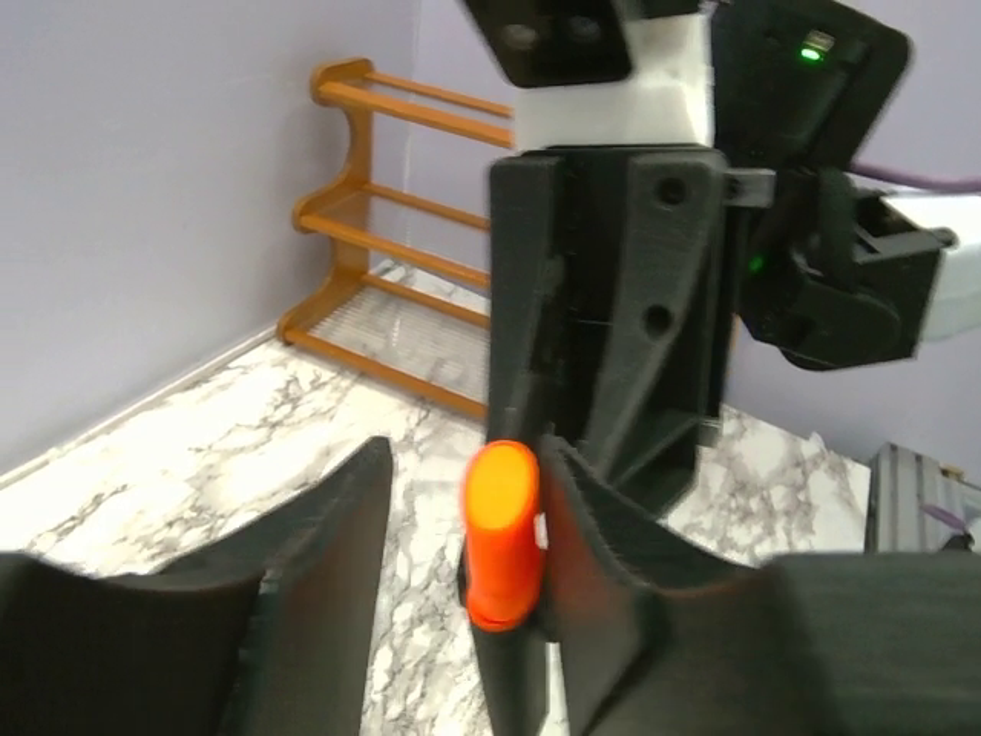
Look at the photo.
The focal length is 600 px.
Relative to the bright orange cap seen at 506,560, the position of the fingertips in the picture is higher.
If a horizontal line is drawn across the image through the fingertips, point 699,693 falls below it.
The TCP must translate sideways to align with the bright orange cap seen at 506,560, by 0.9 cm to the right.
